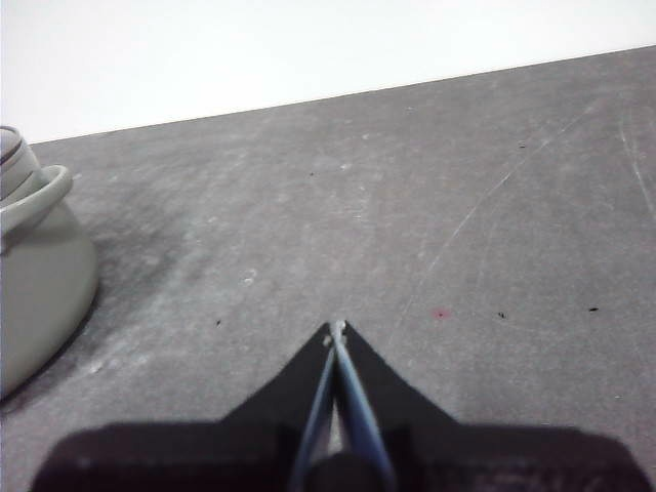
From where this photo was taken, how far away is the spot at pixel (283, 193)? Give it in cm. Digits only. 49.4
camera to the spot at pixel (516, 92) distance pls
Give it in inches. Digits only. 23.8
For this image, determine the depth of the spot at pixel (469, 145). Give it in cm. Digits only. 50.2
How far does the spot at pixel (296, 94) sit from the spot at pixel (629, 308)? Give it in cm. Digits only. 62.1
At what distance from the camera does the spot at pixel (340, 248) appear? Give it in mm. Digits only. 384
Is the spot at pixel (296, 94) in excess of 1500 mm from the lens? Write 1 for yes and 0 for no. 0
